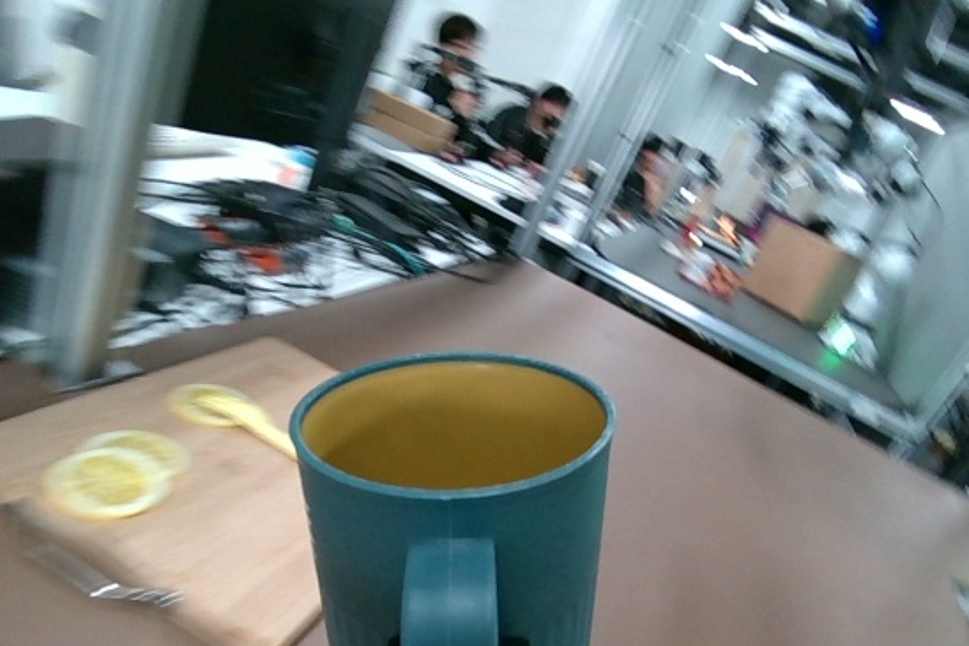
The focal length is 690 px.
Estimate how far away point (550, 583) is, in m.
0.160
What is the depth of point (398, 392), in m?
0.201
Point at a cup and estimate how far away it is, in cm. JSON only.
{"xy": [453, 468], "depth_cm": 21.2}
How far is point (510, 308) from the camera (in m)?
1.193
